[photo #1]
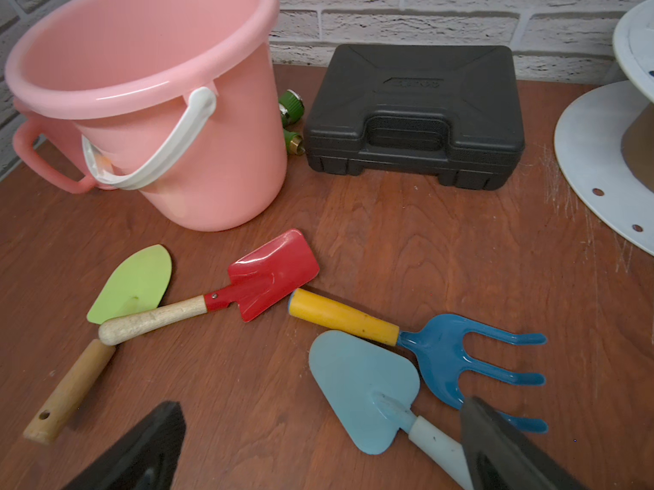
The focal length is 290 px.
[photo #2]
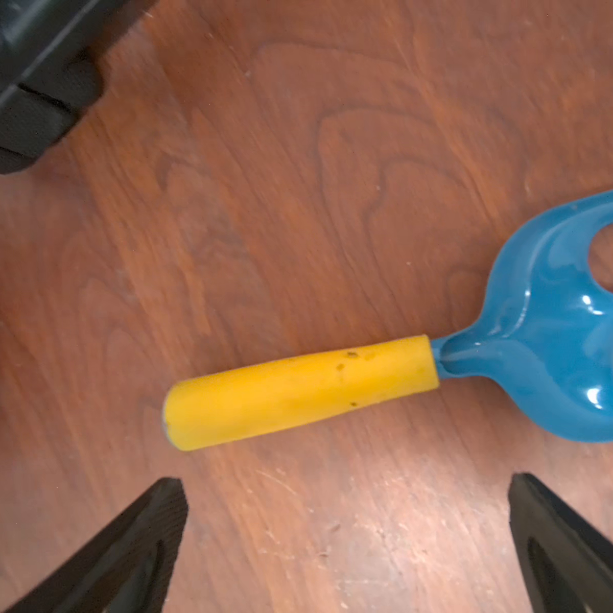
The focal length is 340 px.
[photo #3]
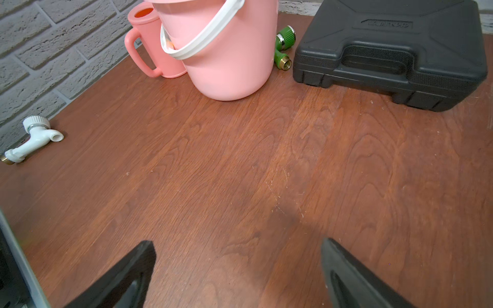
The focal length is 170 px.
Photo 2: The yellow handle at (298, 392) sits 3.8 cm from the gripper's fingertips.
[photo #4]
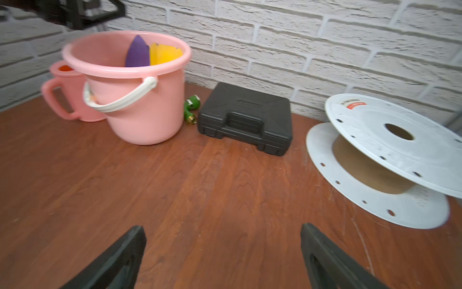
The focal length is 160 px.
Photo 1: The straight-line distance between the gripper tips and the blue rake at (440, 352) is 18.2 cm.
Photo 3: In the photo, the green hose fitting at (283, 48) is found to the right of the gripper.
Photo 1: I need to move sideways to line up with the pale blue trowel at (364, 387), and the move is 3.2 cm to the right.
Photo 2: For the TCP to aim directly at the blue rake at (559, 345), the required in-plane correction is 6.7 cm to the right and 2.6 cm up.
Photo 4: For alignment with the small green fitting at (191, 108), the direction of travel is left.
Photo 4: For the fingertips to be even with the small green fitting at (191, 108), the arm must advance 41.3 cm.
